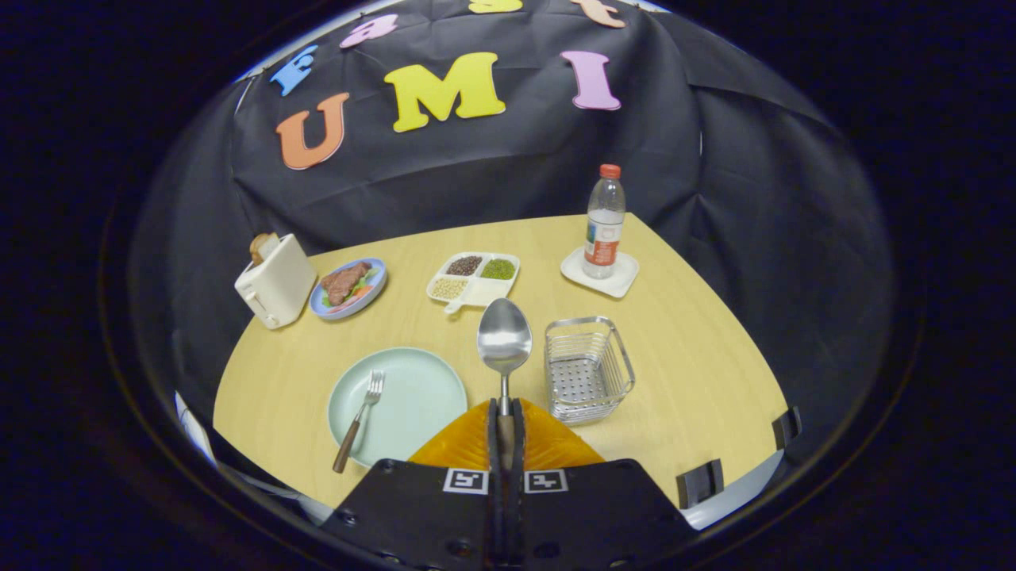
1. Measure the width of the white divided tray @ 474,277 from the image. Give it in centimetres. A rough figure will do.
Roughly 18 centimetres.
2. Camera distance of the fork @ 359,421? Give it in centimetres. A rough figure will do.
Approximately 24 centimetres.
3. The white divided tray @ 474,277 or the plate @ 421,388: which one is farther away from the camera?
The farther one is the white divided tray.
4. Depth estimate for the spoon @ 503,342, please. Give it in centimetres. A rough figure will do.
17 centimetres.
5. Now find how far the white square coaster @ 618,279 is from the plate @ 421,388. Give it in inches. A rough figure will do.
approx 15 inches
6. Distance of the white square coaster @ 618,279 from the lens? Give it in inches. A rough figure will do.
Roughly 18 inches from the viewpoint.
